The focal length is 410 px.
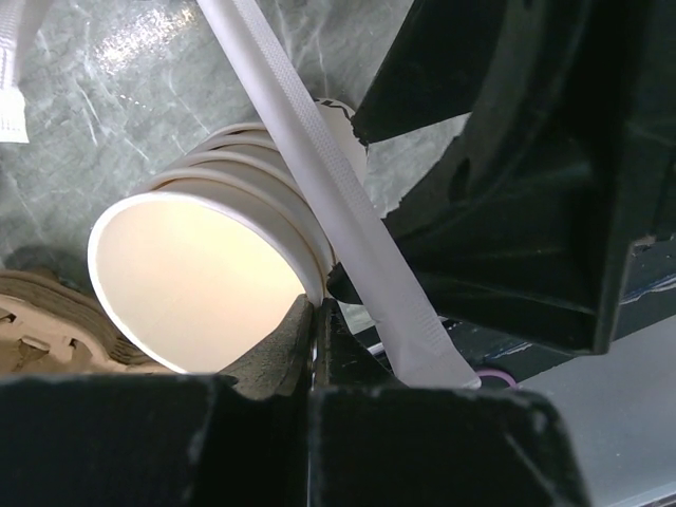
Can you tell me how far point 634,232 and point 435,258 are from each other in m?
0.048

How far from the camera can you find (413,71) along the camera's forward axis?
0.506ft

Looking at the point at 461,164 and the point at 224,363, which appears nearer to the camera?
the point at 461,164

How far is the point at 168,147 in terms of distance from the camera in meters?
0.286

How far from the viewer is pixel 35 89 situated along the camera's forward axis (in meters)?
0.258

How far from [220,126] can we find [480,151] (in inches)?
9.84

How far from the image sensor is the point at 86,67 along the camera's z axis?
0.255 metres

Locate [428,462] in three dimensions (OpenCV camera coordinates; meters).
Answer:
(0.007, 0.015, 0.030)

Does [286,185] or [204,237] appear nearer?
[286,185]

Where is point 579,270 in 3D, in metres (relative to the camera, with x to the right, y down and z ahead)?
(0.053, 0.003, 0.089)

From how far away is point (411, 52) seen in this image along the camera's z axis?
148mm

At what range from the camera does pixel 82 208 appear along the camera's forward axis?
0.300 meters

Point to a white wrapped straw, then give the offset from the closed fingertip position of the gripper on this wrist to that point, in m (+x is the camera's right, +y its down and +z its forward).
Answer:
(317, 180), offset (0.002, -0.034, -0.058)

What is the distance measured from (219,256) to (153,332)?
4.3 centimetres

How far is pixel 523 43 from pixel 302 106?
0.173 feet

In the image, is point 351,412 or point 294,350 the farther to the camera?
point 294,350

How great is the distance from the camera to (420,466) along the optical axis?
30 millimetres

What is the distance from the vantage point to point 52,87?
25.8cm
